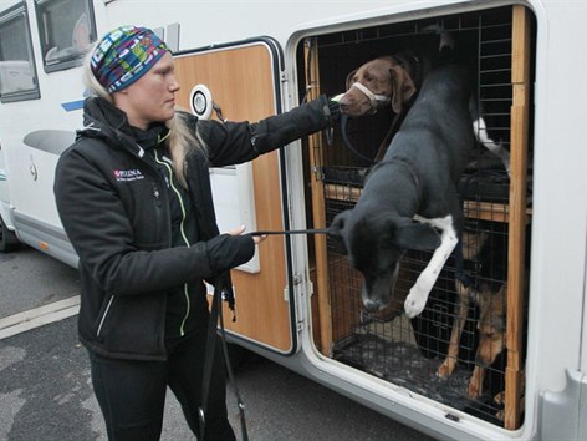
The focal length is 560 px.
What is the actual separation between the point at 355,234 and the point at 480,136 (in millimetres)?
810

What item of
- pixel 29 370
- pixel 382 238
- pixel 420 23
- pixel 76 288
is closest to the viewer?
pixel 382 238

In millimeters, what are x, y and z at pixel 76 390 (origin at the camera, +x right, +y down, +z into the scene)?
(-1478, 1156, 3795)

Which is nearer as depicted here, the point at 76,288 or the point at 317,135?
the point at 317,135

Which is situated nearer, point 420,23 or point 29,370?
point 420,23

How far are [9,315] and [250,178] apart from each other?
3.66m

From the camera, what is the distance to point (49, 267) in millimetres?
6714

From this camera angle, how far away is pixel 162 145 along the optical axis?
205 centimetres

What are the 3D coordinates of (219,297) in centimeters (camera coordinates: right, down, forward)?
(-27, 28, 205)

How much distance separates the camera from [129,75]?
1897mm

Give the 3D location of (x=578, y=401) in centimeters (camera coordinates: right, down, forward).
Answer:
(91, 58, 182)

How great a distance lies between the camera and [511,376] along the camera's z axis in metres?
2.08

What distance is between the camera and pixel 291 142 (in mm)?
2485

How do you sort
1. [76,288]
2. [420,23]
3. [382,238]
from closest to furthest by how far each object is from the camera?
[382,238] → [420,23] → [76,288]

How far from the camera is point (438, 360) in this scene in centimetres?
291

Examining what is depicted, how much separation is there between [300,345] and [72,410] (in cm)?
172

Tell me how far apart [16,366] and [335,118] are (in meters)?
3.24

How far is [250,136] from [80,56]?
89.4 inches

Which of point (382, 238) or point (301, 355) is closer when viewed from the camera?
point (382, 238)

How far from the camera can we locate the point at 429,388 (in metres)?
2.54

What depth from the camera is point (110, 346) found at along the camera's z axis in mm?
1935

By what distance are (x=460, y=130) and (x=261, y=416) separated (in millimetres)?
2074

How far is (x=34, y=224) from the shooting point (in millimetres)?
5587
